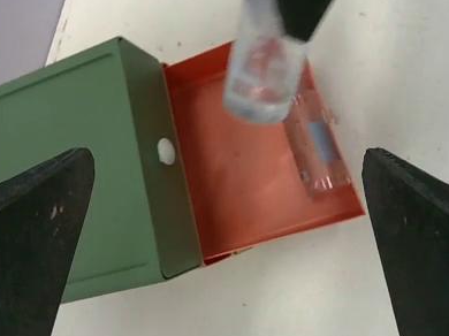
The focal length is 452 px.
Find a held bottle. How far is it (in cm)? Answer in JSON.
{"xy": [264, 70], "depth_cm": 20.6}
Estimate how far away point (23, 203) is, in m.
0.10
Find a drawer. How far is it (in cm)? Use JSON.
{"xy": [241, 184], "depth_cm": 44.9}
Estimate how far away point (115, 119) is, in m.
0.34
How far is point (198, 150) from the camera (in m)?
0.47
